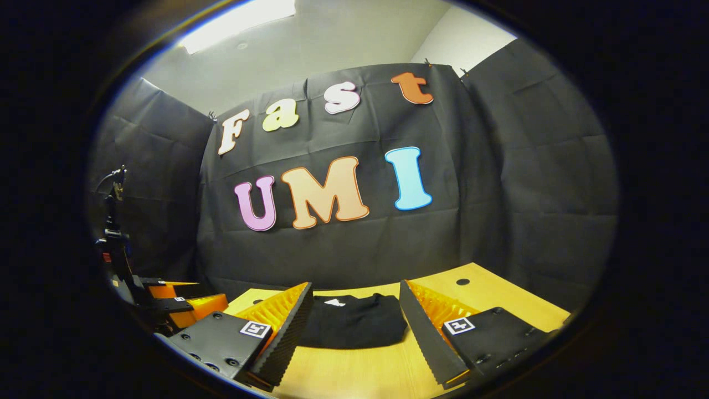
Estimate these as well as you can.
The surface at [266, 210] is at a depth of 81.6cm.
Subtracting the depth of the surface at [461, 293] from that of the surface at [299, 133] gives 29.0cm.
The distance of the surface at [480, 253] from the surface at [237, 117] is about 165.1cm.
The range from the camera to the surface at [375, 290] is 69.9cm.
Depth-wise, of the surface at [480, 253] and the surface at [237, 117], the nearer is the surface at [480, 253].
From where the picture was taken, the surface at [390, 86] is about 70.6cm away.
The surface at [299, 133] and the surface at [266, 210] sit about 46.0cm from each other.
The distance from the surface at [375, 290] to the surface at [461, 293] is 34.8cm.
